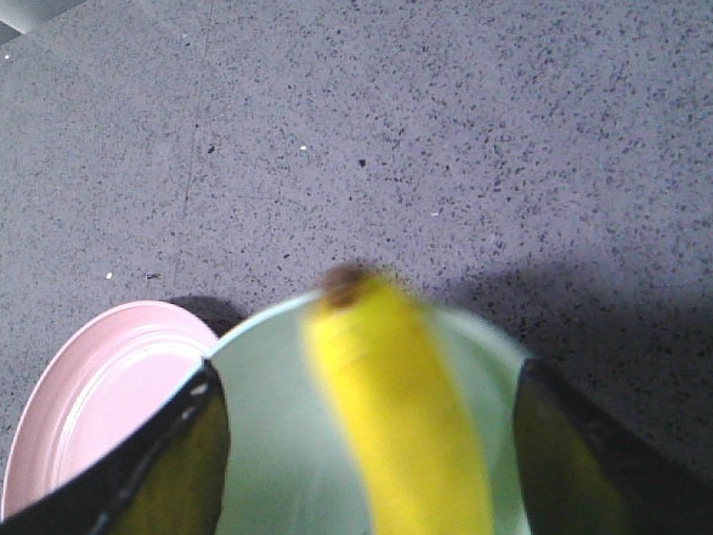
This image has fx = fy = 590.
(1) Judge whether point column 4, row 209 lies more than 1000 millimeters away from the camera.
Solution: no
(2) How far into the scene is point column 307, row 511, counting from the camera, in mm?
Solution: Maybe 276 millimeters.
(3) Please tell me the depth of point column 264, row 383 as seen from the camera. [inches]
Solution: Roughly 10.1 inches from the viewpoint.
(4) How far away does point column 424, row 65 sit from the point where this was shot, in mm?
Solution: Around 347 millimeters.
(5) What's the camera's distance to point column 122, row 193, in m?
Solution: Maybe 0.466 meters.
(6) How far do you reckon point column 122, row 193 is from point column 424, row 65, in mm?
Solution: Close to 260 millimeters.
